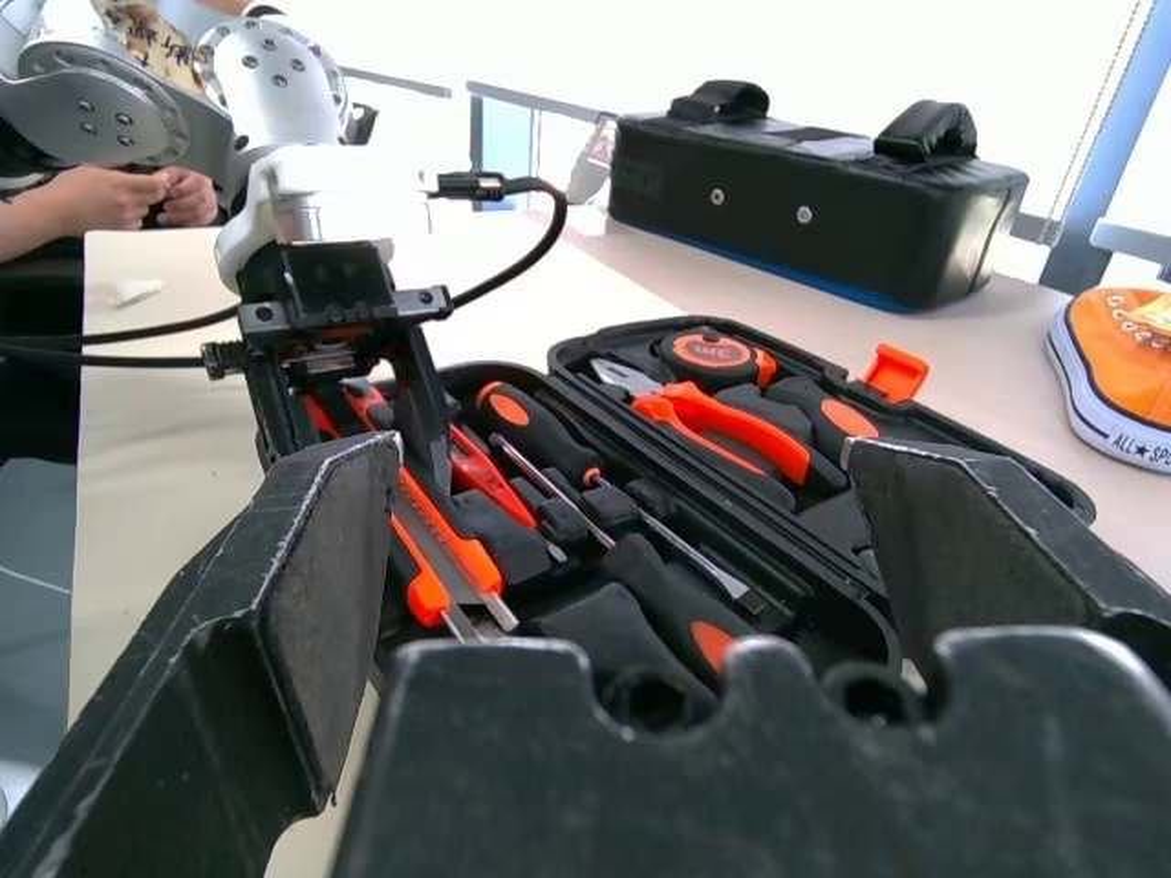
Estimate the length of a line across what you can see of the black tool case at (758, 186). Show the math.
Actual size ≈ 37.5 cm
Edges: (611, 168), (1015, 218)
Size in pixels = √((1015 − 611)² + (218 − 168)²) = 407 px
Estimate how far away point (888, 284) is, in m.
0.58
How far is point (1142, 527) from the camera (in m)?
0.35
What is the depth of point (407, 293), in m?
0.27
